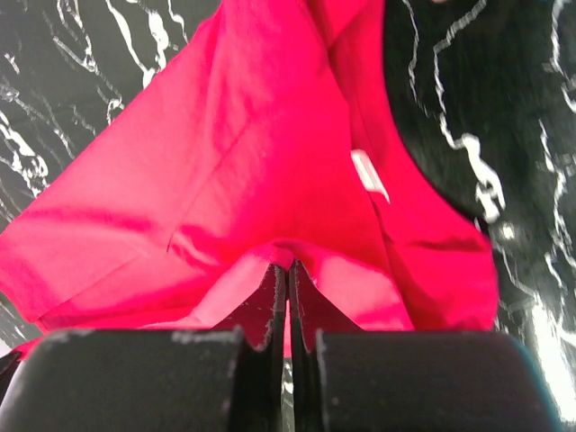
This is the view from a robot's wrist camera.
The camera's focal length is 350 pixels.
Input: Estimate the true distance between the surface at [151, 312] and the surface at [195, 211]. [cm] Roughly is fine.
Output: 17cm.
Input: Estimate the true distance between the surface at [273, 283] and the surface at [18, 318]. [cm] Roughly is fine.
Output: 69cm.
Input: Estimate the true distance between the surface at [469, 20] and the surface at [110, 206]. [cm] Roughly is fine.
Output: 31cm.
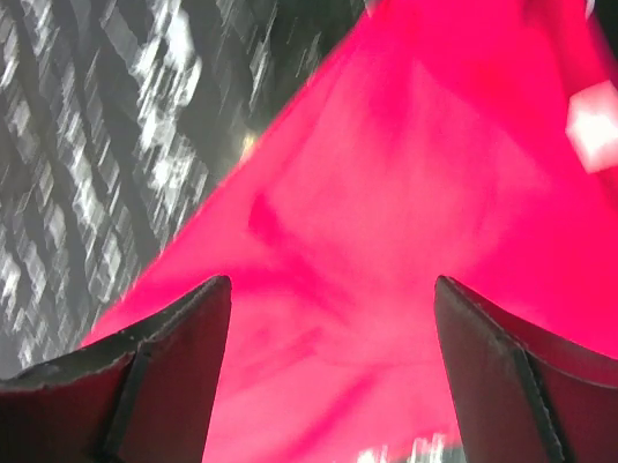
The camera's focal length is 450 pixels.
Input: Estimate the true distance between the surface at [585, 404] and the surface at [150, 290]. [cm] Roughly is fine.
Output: 40cm.
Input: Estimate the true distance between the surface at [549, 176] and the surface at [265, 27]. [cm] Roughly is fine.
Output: 19cm.
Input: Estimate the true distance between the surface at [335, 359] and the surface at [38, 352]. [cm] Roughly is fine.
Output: 41cm.
